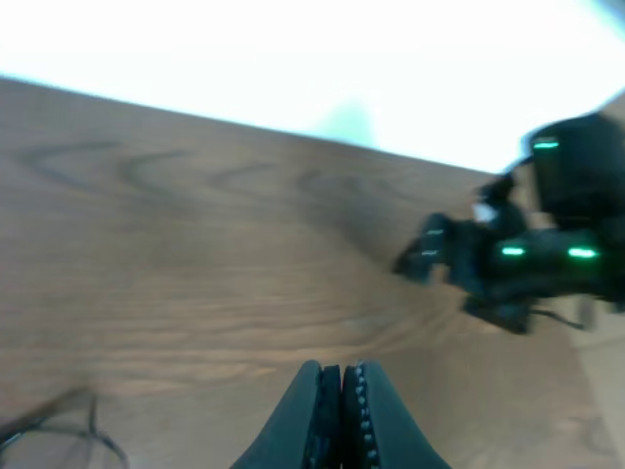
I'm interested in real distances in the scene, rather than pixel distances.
The estimated distance from point (27, 158) to point (272, 93) is 289 mm.
Between point (27, 158) and point (412, 175), the nearer to the camera turns out to be point (27, 158).
In camera coordinates, point (509, 345) has a depth of 711 mm.
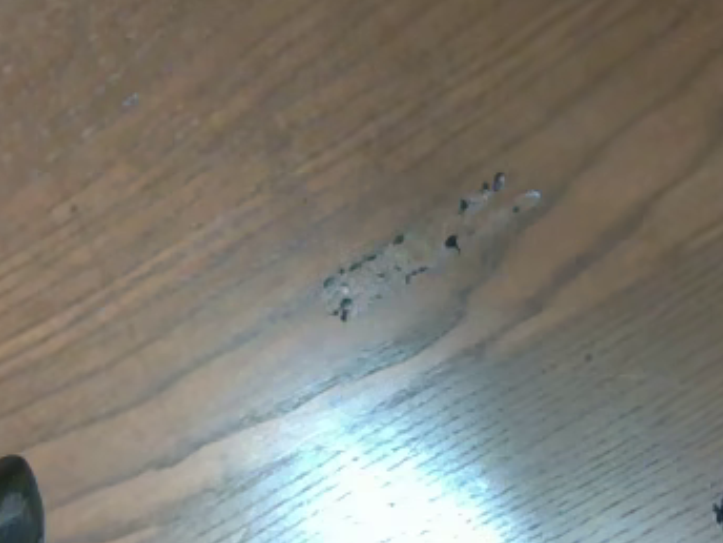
The estimated distance from point (17, 314) to point (154, 268) is 52 mm.
In camera coordinates, point (17, 314) has a depth of 238 mm.
